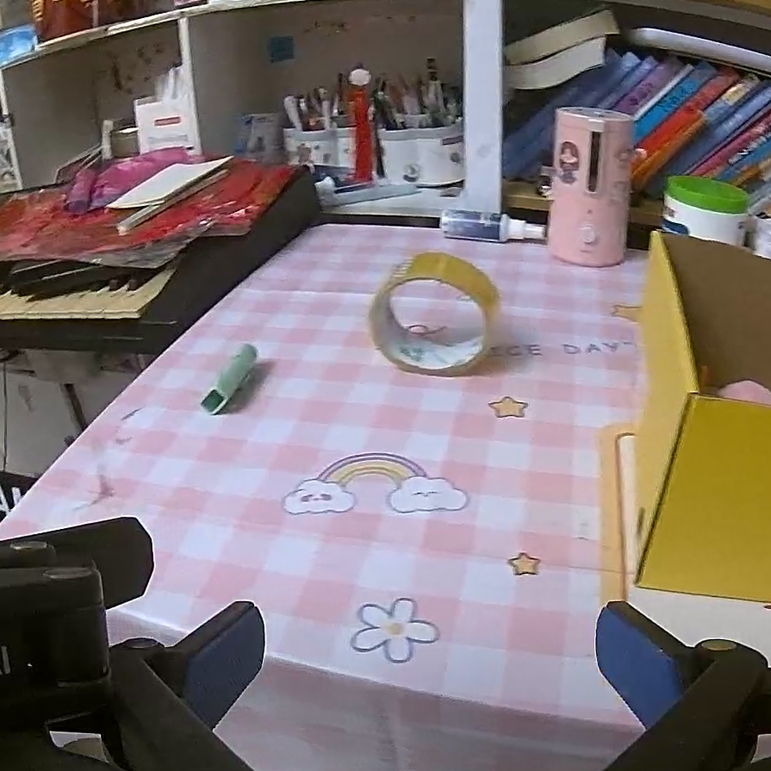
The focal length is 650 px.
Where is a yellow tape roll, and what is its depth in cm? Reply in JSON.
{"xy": [408, 351], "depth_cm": 48.6}
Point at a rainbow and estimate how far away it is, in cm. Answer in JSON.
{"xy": [394, 467], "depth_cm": 39.2}
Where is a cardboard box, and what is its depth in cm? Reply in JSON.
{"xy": [758, 502], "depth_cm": 26.2}
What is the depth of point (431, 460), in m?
0.40
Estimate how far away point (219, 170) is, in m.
0.72
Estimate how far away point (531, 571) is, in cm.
32.6
